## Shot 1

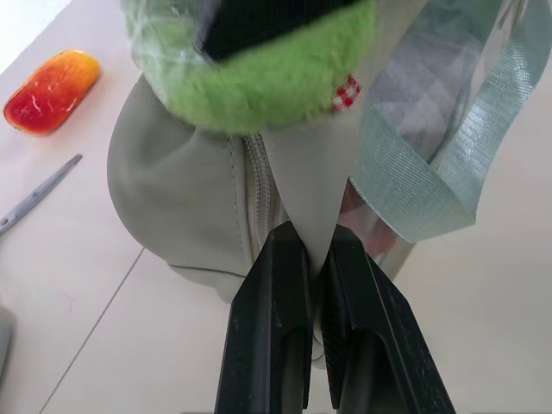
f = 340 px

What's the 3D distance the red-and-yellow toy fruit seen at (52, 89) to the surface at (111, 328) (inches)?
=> 10.7 in
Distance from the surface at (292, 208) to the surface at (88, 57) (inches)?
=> 16.7 in
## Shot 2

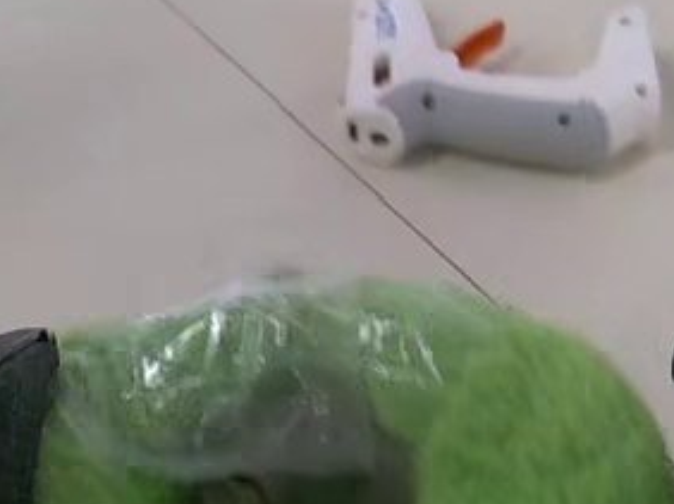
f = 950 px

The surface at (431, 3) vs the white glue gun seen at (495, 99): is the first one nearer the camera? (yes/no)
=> no
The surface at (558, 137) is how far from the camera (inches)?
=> 14.1 in
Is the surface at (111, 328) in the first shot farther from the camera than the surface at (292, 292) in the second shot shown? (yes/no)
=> yes
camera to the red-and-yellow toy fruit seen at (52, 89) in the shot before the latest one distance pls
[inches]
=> 14.0 in
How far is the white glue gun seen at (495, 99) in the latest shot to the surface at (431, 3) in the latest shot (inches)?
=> 4.4 in
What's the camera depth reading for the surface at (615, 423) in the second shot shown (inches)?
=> 3.9 in
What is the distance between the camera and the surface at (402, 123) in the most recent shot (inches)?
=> 14.4 in
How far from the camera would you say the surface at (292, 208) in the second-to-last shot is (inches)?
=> 2.7 in
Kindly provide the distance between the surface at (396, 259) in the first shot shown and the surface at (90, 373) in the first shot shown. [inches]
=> 8.2 in
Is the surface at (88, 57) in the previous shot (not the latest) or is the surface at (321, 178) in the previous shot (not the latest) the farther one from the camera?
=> the surface at (88, 57) in the previous shot (not the latest)
